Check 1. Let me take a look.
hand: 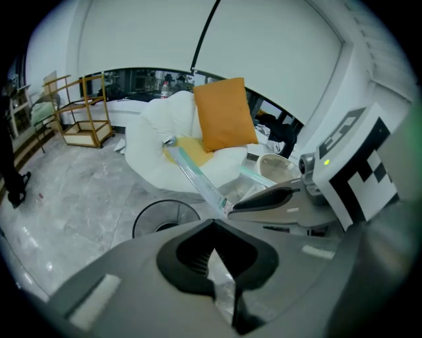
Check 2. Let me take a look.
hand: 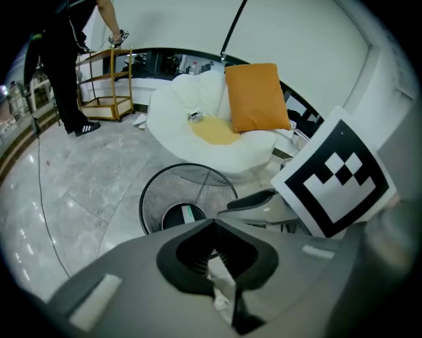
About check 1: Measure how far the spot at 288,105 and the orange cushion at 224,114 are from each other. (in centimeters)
109.9 cm
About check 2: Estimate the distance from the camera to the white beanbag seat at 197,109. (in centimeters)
52.4 cm
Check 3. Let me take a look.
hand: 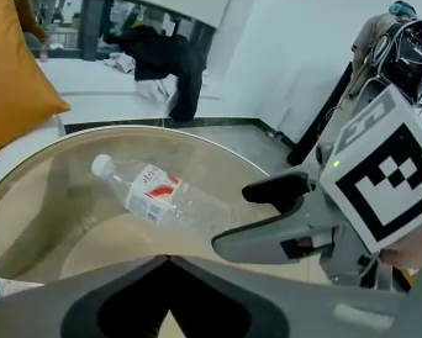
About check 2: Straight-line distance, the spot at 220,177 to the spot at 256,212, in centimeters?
19.0 cm
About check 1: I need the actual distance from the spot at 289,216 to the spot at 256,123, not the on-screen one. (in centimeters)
147.0 cm
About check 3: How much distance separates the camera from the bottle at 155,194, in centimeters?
20.5 cm
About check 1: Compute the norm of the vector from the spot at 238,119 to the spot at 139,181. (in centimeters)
72.2 cm
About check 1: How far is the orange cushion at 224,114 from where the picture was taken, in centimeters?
60.0 cm
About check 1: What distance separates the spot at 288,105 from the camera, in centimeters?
97.5 cm
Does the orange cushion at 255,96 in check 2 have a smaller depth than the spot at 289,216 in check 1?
no
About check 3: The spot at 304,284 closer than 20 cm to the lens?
yes
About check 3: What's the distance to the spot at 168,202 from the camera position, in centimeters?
20.4 cm
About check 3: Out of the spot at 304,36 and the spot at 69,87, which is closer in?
the spot at 69,87
